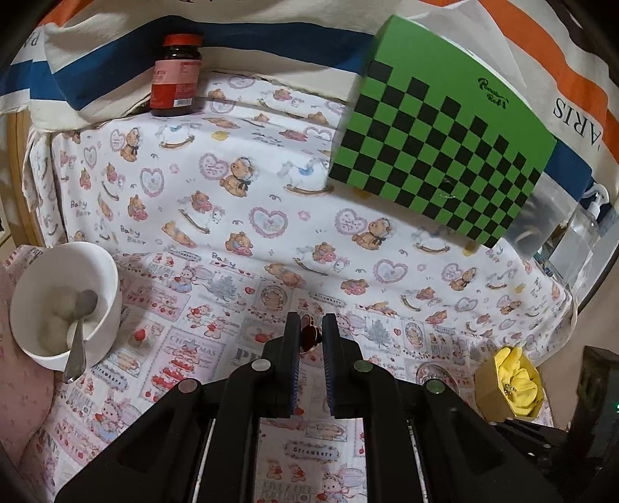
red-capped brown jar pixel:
(x=176, y=77)
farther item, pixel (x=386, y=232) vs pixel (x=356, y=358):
Pixel (x=386, y=232).
